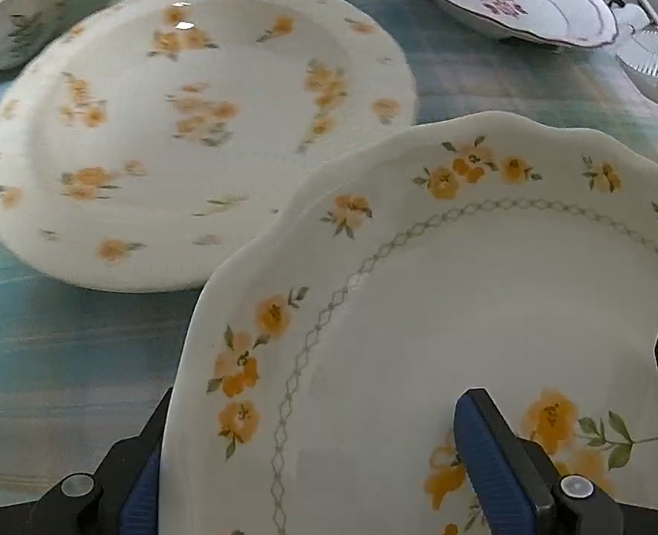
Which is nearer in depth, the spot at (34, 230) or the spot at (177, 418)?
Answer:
The spot at (177, 418)
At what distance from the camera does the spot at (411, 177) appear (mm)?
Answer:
130 millimeters
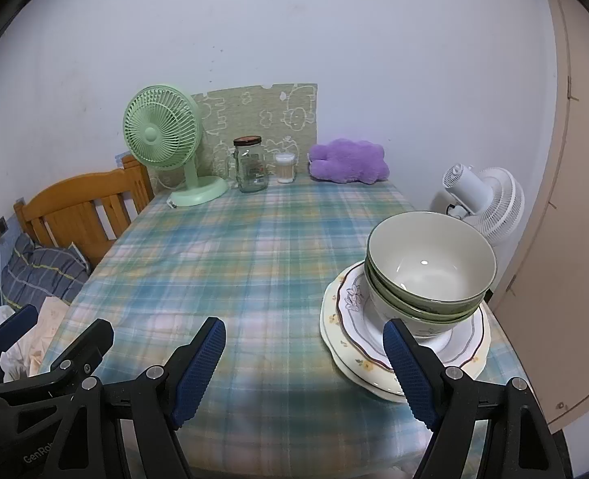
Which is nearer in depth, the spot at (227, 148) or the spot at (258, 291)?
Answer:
The spot at (258, 291)
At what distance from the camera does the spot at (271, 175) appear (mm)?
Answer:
736 millimeters
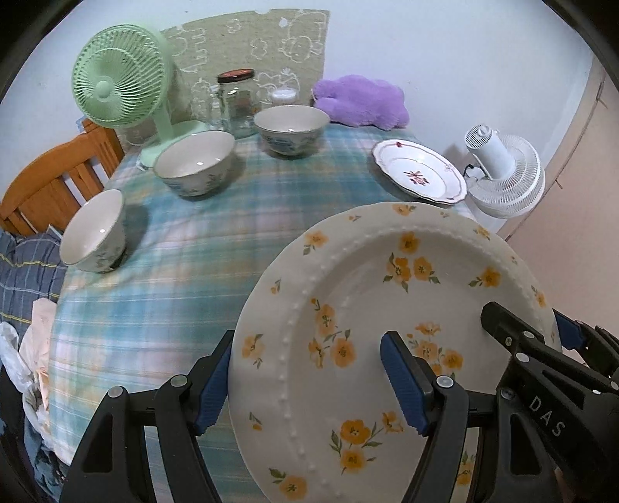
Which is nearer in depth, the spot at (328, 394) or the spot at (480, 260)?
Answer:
The spot at (328, 394)
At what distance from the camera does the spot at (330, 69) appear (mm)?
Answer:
402 millimeters
